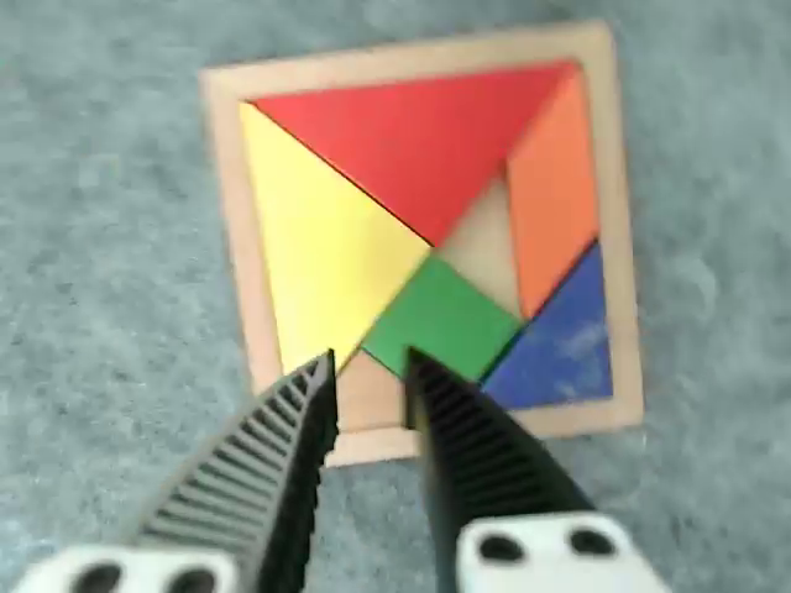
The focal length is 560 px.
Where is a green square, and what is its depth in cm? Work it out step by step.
Pixel: (438, 315)
Endpoints: (396, 299), (485, 369)
Size in the image = √((485 - 396)² + (369 - 299)²) = 113 px
Physical size ≈ 3.5 cm
Depth = focal length × physical size / size in the image = 560 × 3.5 / 113 = 17.3 cm
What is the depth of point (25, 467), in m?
0.18
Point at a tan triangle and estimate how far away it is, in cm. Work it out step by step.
Pixel: (478, 247)
Endpoints: (439, 255), (512, 247)
Size in the image = √((512 - 439)² + (255 - 247)²) = 73 px
Physical size ≈ 2.3 cm
Depth = focal length × physical size / size in the image = 560 × 2.3 / 73 = 17.6 cm
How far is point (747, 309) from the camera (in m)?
0.18
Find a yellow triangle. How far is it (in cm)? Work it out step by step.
Pixel: (339, 256)
Endpoints: (262, 240), (394, 218)
Size in the image = √((394 - 262)² + (240 - 218)²) = 134 px
Physical size ≈ 3.9 cm
Depth = focal length × physical size / size in the image = 560 × 3.9 / 134 = 16.3 cm
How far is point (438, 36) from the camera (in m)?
0.17
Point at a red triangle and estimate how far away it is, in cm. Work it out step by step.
Pixel: (422, 145)
Endpoints: (413, 80), (432, 242)
Size in the image = √((432 - 413)² + (242 - 80)²) = 163 px
Physical size ≈ 4.7 cm
Depth = focal length × physical size / size in the image = 560 × 4.7 / 163 = 16.1 cm
